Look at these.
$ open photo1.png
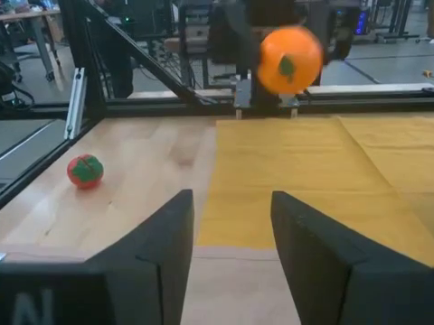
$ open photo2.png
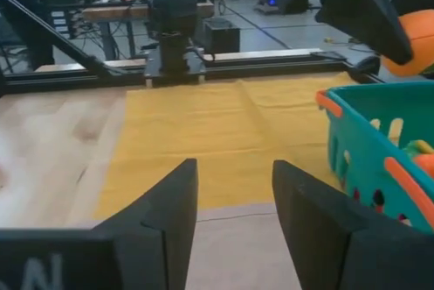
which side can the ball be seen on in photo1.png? Left.
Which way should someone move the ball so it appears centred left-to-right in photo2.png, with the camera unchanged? Left.
